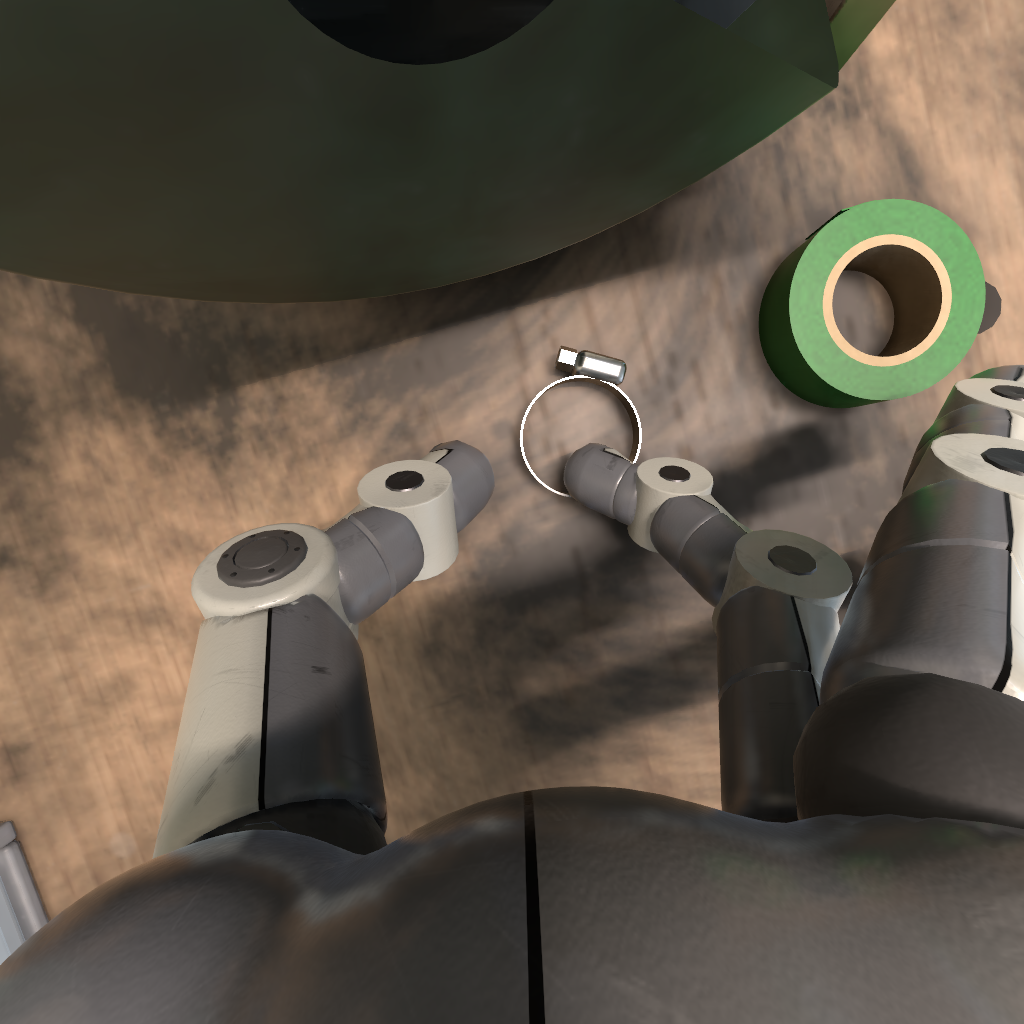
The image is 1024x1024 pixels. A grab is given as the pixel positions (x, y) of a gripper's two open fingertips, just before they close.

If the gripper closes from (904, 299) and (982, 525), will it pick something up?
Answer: No

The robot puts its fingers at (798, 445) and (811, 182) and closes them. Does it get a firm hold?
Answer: Yes

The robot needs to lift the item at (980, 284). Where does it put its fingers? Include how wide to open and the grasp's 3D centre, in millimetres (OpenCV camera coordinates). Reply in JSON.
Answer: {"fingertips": [[806, 199], [898, 427]], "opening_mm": 86, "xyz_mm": [119, -68, 164]}

